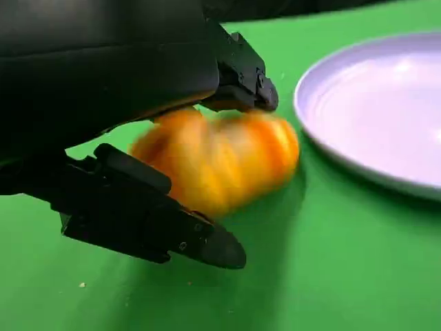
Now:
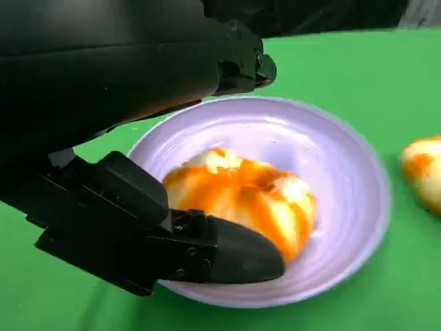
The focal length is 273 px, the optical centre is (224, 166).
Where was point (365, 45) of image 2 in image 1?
out of view
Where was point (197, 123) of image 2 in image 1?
[363, 61]
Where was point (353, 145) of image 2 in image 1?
out of view
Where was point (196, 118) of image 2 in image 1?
[362, 55]
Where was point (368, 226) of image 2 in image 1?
out of view
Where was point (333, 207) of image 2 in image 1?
out of view
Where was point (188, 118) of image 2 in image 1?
[354, 55]
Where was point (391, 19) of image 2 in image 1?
out of view
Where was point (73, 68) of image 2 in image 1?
on the gripper
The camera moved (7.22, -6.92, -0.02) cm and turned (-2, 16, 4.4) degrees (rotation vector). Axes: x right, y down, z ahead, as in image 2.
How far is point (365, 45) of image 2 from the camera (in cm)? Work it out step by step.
Same point in image 1: out of view, so can't triangulate
Estimated depth ≈ 41.2 cm
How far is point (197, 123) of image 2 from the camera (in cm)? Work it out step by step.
Same point in image 1: (363, 61)
Lens distortion: small
With the camera's turn undone = (363, 61) rotated by (2, -16, -4.4) degrees = (270, 53)
Shift in x = 270 − 197 = 73 px
Pixels from centre = 270 − 224 = 46 px
Depth = (focal length × move right − pixels from centre × move ahead) / shift = (273 × 7.22 − 46 × (-0.02)) / 73 = (1971.06 − (-0.92)) / 73 = 1971.98 / 73 = 27.0 cm
